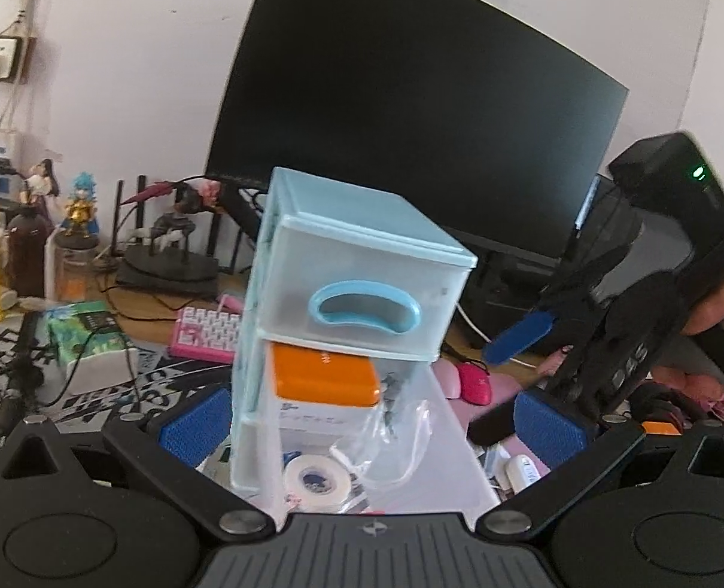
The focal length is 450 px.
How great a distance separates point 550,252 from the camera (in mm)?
719

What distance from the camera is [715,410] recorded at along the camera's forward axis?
75.1 cm

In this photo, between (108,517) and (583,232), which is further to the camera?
(583,232)

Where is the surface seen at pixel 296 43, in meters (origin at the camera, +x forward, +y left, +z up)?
(0.485, 0.083, 0.309)

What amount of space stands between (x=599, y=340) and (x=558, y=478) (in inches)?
5.42

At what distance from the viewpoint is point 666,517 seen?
0.168 feet

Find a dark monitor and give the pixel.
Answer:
(414, 116)

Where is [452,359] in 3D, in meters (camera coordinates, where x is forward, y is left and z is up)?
(0.835, -0.171, -0.126)

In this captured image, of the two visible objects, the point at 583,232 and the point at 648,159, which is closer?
the point at 648,159

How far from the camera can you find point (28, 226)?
52.4 centimetres

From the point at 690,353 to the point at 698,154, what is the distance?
11.4cm

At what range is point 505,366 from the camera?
0.865 m

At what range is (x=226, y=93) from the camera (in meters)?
0.499

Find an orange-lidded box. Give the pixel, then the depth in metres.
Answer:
[324,383], 0.335 metres

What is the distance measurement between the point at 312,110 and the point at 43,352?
479 millimetres

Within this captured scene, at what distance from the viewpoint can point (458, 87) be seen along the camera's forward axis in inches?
21.72

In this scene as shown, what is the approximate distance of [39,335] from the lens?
50.4 centimetres

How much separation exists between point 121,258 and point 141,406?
420 mm

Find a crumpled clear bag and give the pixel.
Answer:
(396,439)

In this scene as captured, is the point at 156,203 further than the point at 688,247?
Yes
